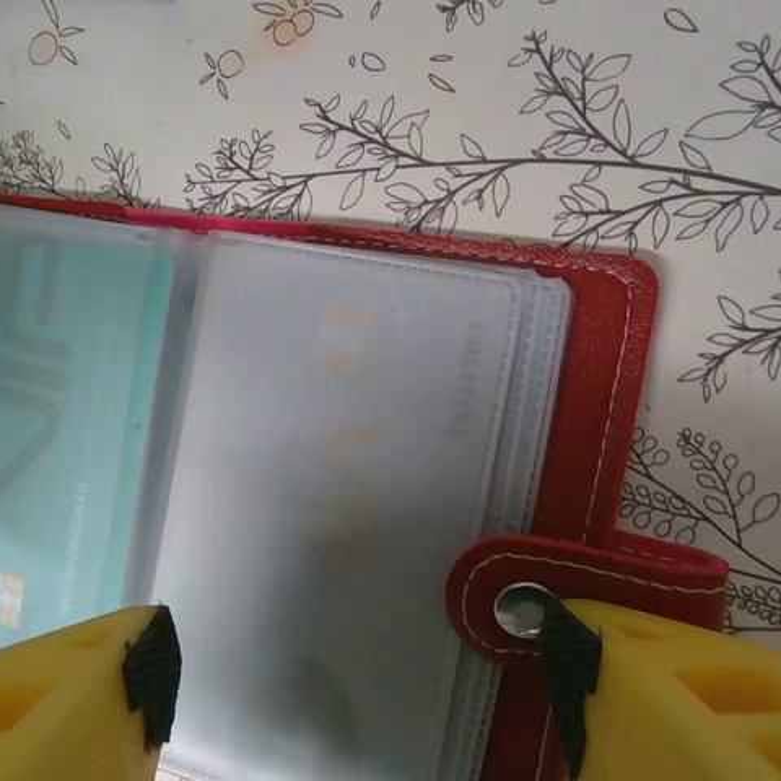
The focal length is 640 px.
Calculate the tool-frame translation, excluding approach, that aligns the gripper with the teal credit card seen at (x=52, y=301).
The alignment correction needed for the teal credit card seen at (x=52, y=301) in gripper coordinates is 6.2 cm left and 3.4 cm up.
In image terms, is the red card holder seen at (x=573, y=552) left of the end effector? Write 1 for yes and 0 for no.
0
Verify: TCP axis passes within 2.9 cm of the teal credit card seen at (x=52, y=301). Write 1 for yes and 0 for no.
0
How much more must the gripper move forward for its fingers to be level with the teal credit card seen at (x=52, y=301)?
Moving straight along its axis, the tool tip reaches the level of the teal credit card seen at (x=52, y=301) after 5.3 cm.
